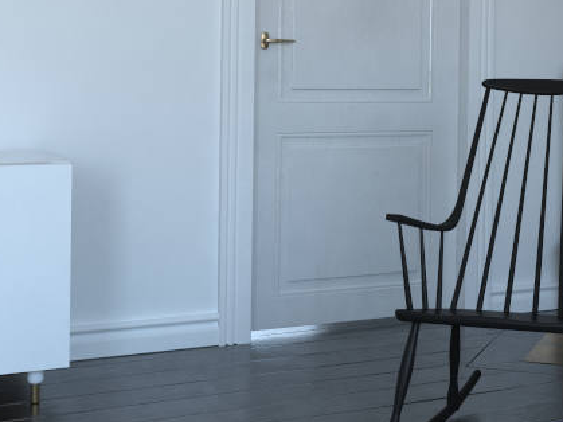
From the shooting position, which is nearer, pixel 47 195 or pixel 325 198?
pixel 47 195

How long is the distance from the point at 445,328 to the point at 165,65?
4.96 feet

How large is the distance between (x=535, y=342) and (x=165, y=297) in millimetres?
1382

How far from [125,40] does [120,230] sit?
0.67 metres

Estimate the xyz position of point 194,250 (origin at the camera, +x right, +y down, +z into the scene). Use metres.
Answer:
(-0.31, 0.14, 4.44)

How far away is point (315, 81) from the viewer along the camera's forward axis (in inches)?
181

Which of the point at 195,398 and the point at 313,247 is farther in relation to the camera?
the point at 313,247

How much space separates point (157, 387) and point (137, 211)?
2.27 ft

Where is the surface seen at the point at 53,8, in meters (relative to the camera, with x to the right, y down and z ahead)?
(-0.78, -0.70, 4.14)

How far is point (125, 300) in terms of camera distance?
437 centimetres

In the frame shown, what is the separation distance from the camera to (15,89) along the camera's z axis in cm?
413

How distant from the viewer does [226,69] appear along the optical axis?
14.3 ft

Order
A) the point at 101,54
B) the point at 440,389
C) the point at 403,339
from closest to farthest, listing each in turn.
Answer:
the point at 440,389
the point at 101,54
the point at 403,339

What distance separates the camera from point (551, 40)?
4.91m

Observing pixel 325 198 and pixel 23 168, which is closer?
pixel 23 168

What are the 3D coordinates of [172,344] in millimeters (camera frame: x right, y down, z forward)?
(-382, 472, 4428)

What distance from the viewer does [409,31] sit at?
4.71 m

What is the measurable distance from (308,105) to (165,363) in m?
1.10

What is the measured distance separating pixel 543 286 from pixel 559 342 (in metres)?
0.57

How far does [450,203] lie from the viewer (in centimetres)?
488

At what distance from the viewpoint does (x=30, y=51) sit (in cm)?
413

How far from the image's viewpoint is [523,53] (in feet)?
16.0

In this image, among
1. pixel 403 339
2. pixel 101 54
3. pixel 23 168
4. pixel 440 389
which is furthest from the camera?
pixel 403 339
